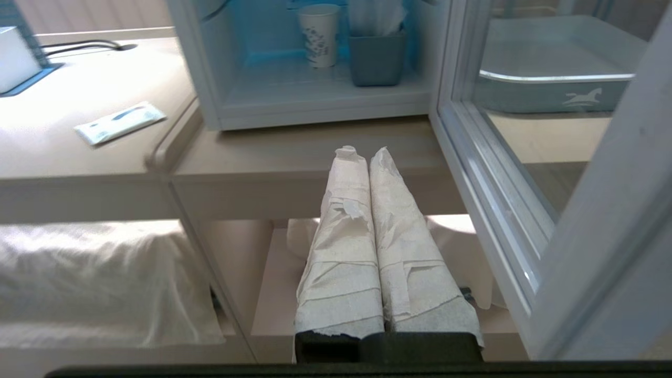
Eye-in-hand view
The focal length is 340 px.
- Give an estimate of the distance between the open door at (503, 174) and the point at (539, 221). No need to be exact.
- 7 cm
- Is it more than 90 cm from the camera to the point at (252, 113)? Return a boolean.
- false
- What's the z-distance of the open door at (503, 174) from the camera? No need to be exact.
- 33 cm
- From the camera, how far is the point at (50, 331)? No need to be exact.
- 84 cm
